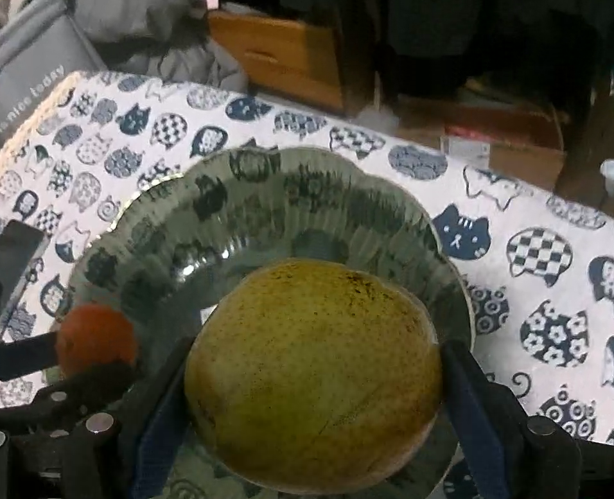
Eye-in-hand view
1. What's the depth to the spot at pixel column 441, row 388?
10.1 cm.
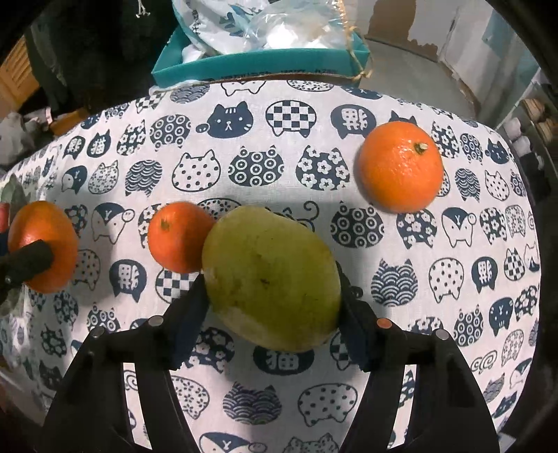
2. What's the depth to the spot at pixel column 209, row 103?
16.4 cm.
